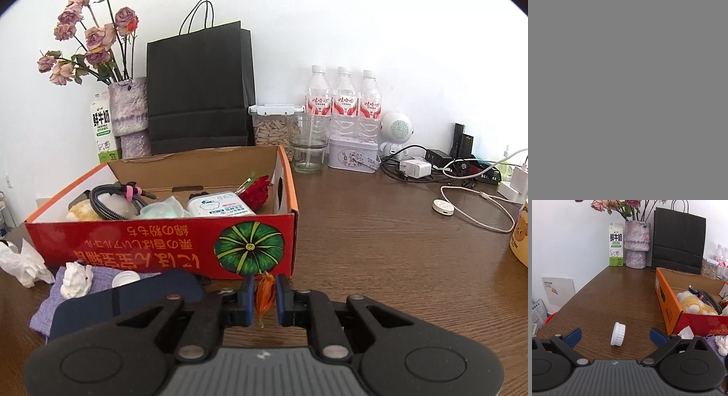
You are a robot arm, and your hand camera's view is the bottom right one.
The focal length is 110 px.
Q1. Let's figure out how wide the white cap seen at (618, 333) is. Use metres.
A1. 0.019 metres

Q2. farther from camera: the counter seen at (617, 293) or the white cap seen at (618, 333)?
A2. The counter

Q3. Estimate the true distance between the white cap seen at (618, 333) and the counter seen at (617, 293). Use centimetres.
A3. 18.6 centimetres

